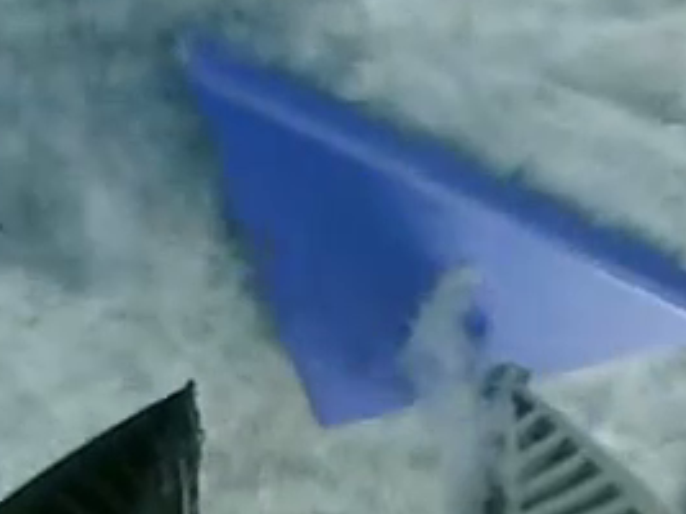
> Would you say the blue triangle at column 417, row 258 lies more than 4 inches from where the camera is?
yes
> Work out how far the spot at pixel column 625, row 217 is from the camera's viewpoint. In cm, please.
Along the camera's viewing axis, the spot at pixel column 625, row 217 is 13.0 centimeters out.
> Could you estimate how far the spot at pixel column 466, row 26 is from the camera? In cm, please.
The depth of the spot at pixel column 466, row 26 is 11.6 centimeters.
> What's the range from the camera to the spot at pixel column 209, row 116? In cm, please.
The spot at pixel column 209, row 116 is at a depth of 11.7 centimeters.
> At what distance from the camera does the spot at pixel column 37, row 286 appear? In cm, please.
The z-distance from the camera to the spot at pixel column 37, row 286 is 13.3 centimeters.
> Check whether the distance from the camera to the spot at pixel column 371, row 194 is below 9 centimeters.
no
